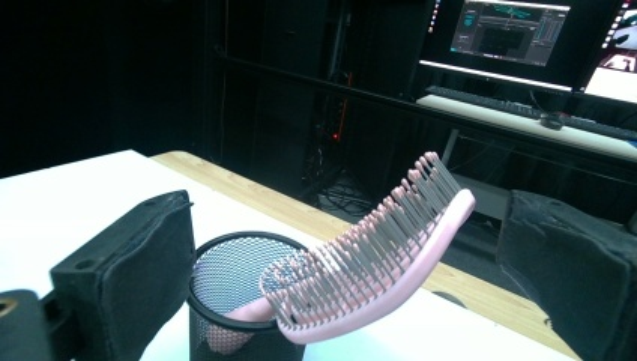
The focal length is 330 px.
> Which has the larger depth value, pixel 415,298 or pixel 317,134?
pixel 317,134
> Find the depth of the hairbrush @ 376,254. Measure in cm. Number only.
12.8
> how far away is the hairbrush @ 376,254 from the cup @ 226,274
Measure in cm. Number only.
14.4
